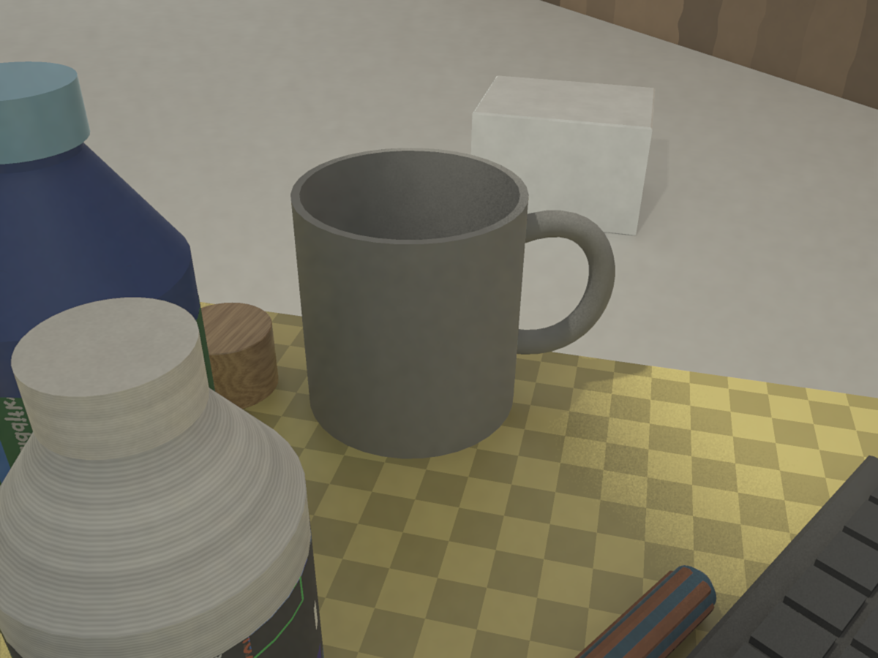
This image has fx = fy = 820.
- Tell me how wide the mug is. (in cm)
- About 11.6 cm.
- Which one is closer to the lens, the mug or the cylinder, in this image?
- The mug.
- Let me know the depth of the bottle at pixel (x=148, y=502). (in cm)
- About 13.7 cm.
